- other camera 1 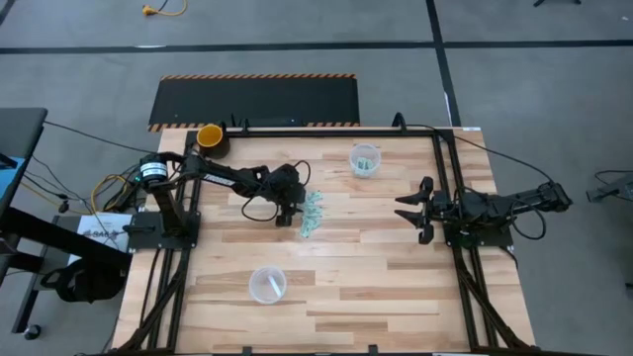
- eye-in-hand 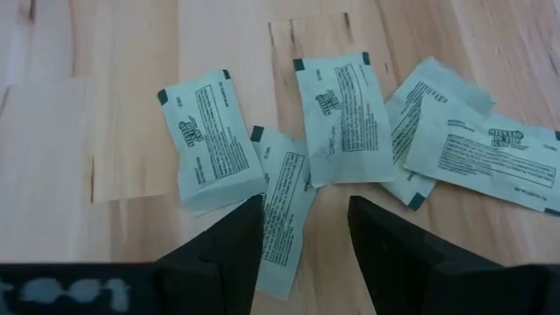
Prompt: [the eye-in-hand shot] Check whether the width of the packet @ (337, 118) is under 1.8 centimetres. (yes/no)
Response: no

